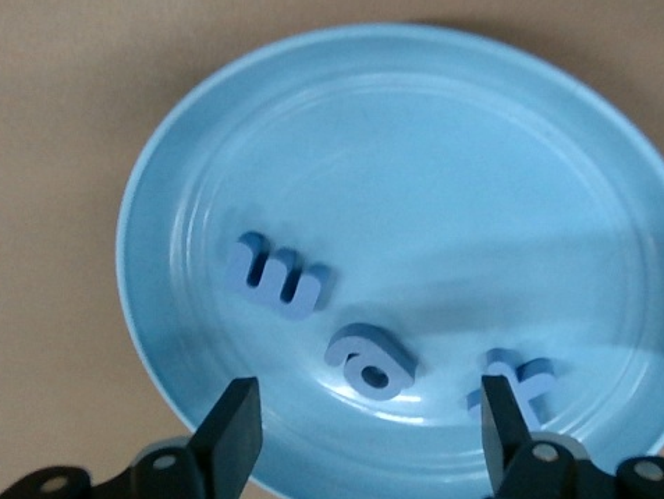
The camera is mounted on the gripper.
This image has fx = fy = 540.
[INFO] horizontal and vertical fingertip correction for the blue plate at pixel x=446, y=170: 24 mm to the right, 67 mm up
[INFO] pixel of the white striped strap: No white striped strap in this image
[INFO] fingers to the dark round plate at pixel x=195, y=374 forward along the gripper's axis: Not in frame
